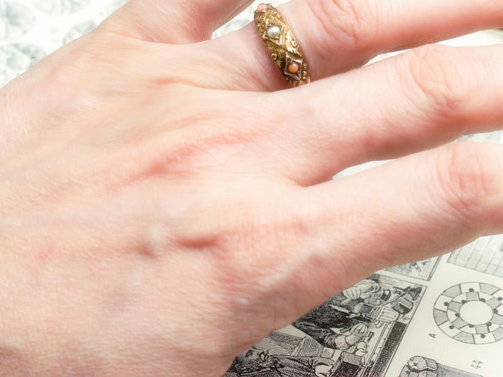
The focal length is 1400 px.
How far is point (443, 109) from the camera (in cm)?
28.7
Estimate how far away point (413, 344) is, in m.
0.308
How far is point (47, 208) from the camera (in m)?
0.286
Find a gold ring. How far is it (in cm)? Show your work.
Location: (281, 45)
Edges: (259, 3), (303, 85)
Size in pixels = √((303 − 259)² + (85 − 3)²) = 93 px
Real size ≈ 2.0 cm
Depth = focal length × real size / size in pixels = 1400 × 2.0 / 93 = 30.1 cm
